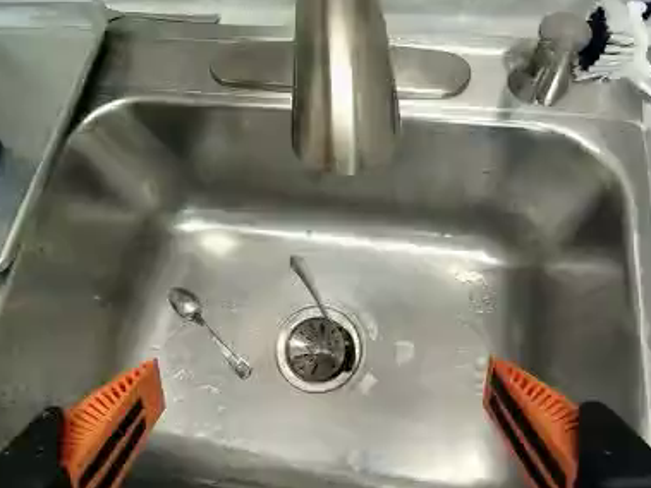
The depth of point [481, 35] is 437mm.
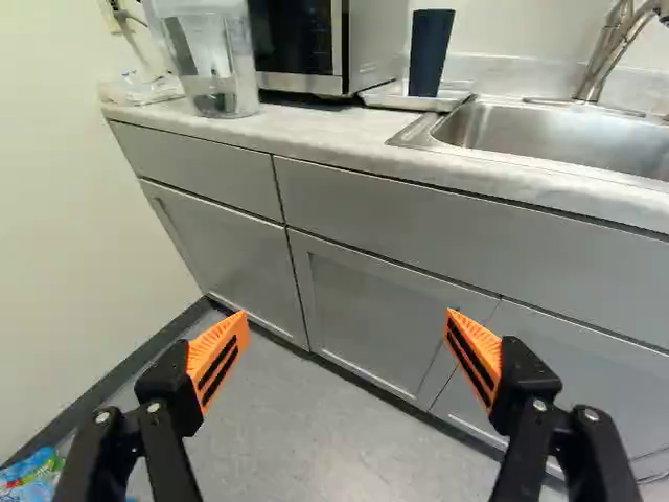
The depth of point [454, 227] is 376mm.
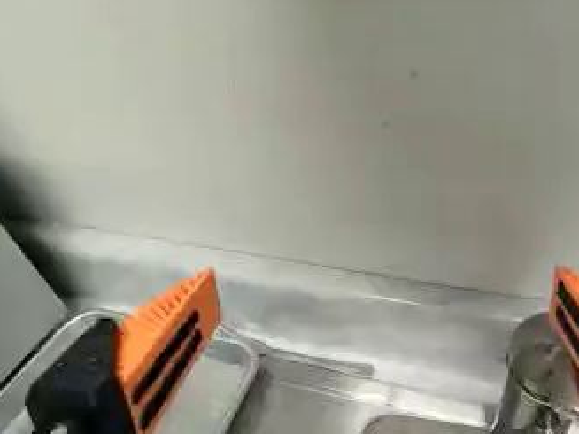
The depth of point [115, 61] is 360mm.
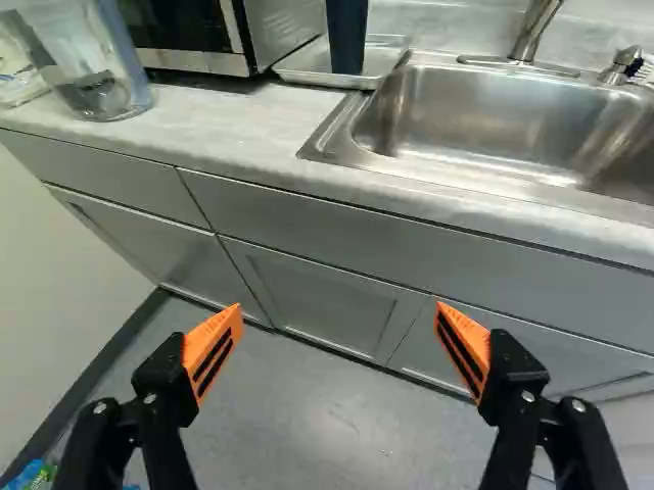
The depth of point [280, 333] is 1065mm.
